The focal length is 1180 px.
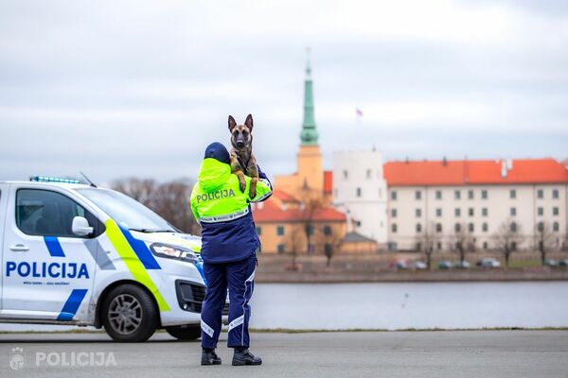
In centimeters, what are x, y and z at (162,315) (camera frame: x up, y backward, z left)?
(-133, -1241, 128)

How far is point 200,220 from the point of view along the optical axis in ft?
31.8

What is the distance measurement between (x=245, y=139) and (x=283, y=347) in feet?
8.66

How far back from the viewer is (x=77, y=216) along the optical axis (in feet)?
41.7

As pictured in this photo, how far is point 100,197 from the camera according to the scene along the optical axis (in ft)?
43.0

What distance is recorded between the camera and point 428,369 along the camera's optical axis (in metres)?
8.78

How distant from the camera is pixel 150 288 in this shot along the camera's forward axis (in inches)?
489

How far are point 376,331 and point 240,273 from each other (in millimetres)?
5390

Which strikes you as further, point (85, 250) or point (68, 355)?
point (85, 250)

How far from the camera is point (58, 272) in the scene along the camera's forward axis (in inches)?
501

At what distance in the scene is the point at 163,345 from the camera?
11836 mm

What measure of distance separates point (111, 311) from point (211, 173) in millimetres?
3519

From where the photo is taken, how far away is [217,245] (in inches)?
372

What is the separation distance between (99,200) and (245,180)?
3886 millimetres

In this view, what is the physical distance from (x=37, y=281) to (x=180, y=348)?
7.39ft

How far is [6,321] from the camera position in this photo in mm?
12844

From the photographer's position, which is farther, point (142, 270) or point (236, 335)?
point (142, 270)

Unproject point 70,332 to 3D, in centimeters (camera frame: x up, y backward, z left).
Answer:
(-189, -1553, 282)

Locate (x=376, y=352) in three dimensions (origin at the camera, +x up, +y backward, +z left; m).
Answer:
(-1.44, -10.41, -0.82)

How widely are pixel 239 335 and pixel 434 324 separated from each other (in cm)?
2545

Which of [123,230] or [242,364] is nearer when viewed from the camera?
[242,364]
